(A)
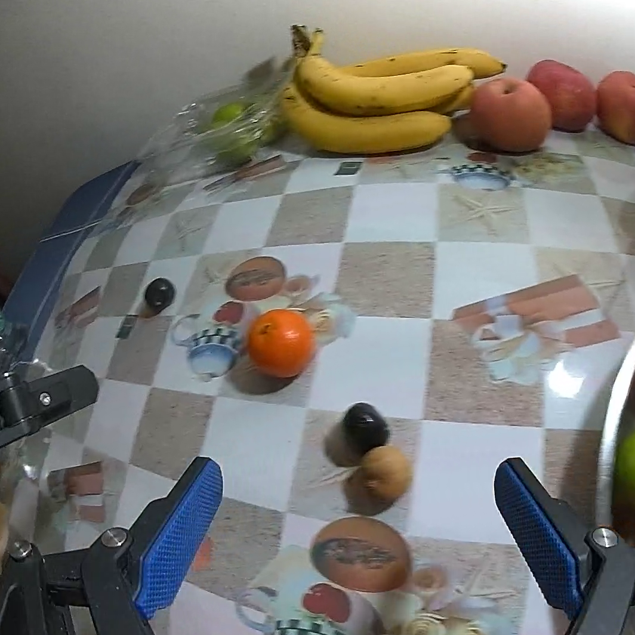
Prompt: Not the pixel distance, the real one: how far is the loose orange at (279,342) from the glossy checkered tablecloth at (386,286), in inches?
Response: 3.2 in

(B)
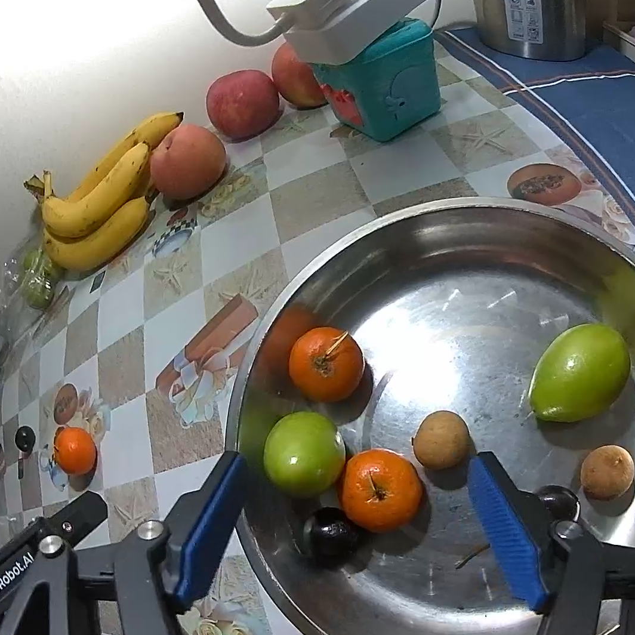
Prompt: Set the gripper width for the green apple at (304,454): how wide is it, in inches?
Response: 1.4 in

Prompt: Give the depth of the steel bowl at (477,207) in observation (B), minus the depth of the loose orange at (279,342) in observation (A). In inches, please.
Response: -1.1 in

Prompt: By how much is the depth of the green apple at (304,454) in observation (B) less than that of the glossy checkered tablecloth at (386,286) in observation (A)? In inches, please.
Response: 3.7 in

